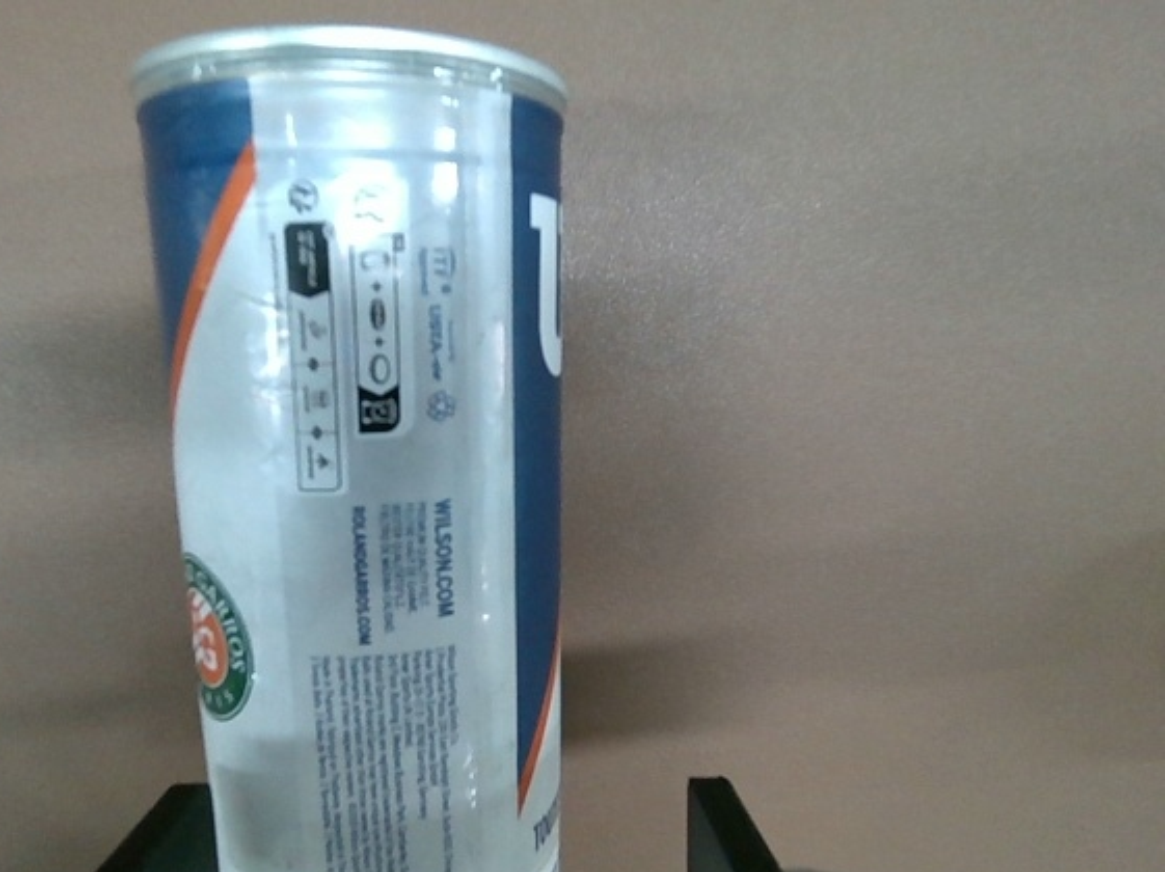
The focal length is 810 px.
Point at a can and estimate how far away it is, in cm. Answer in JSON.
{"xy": [356, 181], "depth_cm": 11.4}
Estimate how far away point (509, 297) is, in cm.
12.8
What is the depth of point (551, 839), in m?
0.165
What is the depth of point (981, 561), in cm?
20.6
